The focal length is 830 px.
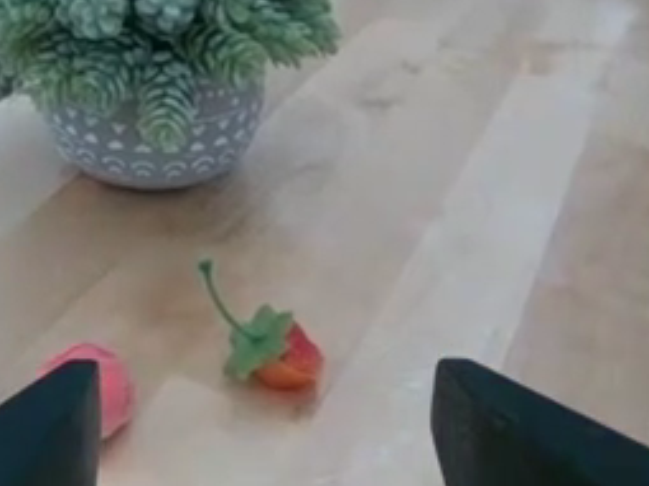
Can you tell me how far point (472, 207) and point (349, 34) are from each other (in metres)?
0.179

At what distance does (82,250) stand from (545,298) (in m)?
0.174

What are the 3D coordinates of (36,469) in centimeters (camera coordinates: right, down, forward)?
(-2.7, 2.1, 7.3)

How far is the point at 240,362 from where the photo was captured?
260 millimetres

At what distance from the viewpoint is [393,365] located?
281 mm

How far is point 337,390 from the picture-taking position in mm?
267

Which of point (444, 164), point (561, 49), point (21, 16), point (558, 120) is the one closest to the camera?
point (21, 16)

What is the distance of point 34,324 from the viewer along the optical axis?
0.271 metres

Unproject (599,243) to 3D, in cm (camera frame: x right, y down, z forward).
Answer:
(10.9, 0.0, 35.4)

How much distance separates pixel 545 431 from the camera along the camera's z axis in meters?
0.085

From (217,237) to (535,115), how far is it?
197 mm

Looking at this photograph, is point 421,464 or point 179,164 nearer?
point 421,464

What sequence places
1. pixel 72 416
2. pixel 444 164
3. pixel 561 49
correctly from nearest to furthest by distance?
pixel 72 416 → pixel 444 164 → pixel 561 49

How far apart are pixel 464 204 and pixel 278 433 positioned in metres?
0.154

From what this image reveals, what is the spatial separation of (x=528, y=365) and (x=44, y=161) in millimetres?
214

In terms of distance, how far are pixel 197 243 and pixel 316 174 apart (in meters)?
0.074

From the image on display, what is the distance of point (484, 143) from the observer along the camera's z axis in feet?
1.347

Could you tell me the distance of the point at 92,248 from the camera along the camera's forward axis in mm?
307

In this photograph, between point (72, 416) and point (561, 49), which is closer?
point (72, 416)

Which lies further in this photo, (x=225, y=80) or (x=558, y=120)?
(x=558, y=120)

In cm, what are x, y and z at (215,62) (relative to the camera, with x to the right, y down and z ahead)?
(-3.8, -6.1, 27.7)

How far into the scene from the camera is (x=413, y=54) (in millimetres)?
484

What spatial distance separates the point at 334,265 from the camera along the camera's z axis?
31.9 cm
